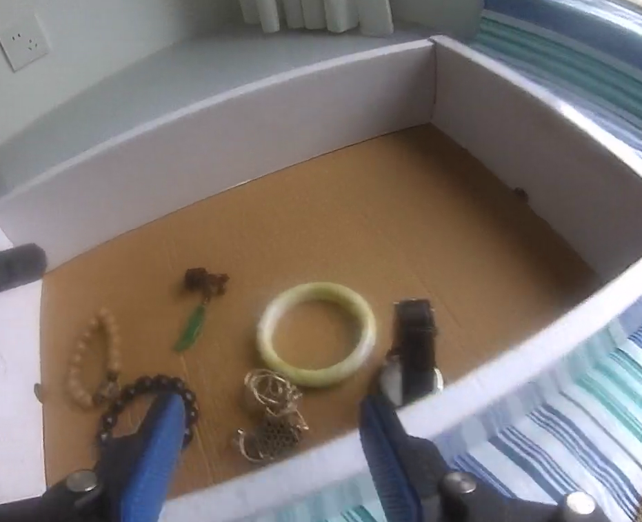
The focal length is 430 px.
Query: At which pixel can you see a watch, and how far away, in millimeters?
Result: <415, 347>, 209 mm
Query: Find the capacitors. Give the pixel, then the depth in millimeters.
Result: not visible
Query: Identify whichever of the point at <460, 99> and the point at <0, 246> lies farther from the camera.
Result: the point at <460, 99>
Query: How far does the point at <283, 378> lie from the point of view of this shot (millimeters)?
Result: approximately 242 mm
